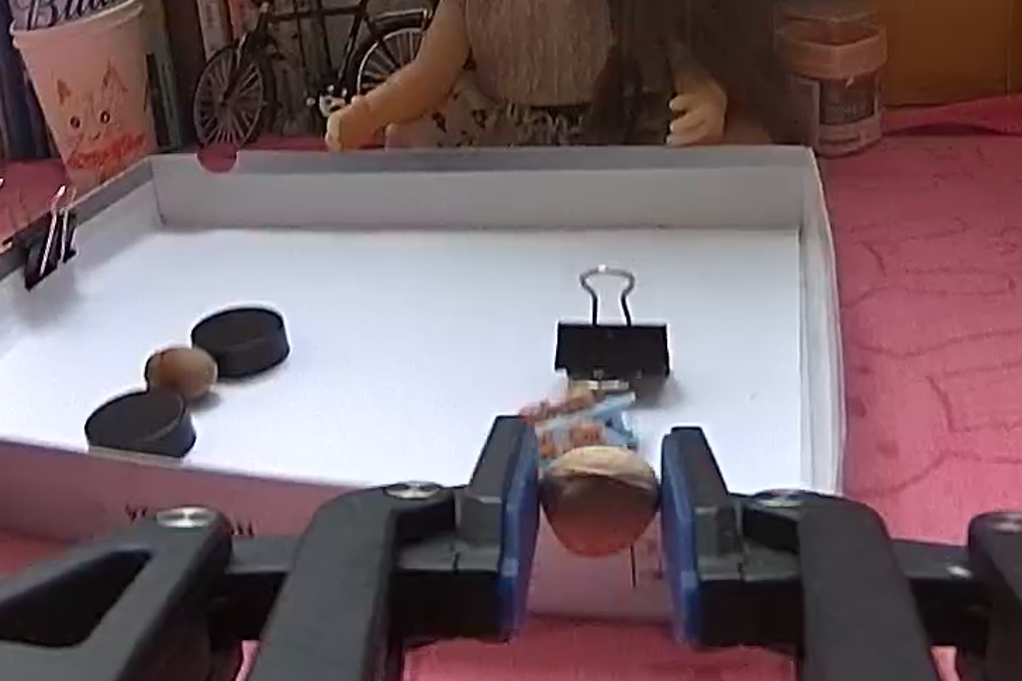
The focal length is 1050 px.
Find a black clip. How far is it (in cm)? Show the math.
Pixel: (589, 353)
Edge pixels: (559, 325), (659, 325)
Span in the image = 659 − 559 = 100 px
True span ≈ 3.0 cm
Depth = focal length × true span ÷ span in the image = 1050 × 3.0 ÷ 100 = 31.5 cm
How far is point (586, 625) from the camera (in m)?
0.224
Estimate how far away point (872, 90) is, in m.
0.502
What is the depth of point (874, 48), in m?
0.497
